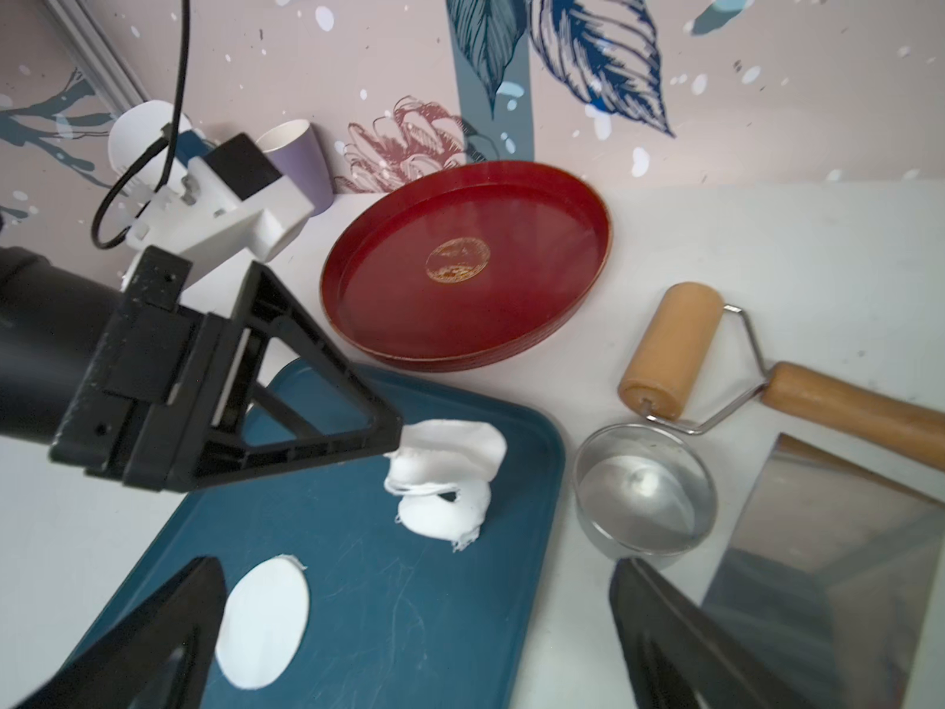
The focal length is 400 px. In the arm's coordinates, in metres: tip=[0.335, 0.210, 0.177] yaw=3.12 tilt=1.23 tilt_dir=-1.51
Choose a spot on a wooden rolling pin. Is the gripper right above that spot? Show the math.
Wooden rolling pin: at (830, 400)
Spot straight below the gripper: (488, 674)
Error right in the picture ≈ 0.209 m
Error up in the picture ≈ 0.108 m
Picture right, in the arm's axes = (cos(yaw), sin(yaw)) = (cos(3.12), sin(3.12)) = (-1.000, 0.022)
Picture up, in the arm's axes = (-sin(yaw), cos(yaw)) = (-0.022, -1.000)
Move = error right * picture right + error up * picture up = 0.209 * (-1.000, 0.022) + 0.108 * (-0.022, -1.000) = (-0.211, -0.103) m
Target = tip + move = (0.335, 0.210) + (-0.211, -0.103) = (0.124, 0.107) m
Length of the move = sqrt((-0.211)^2 + (-0.103)^2) = 0.235 m
Lined up (within 0.02 m)? 0.235 >= 0.02, so no
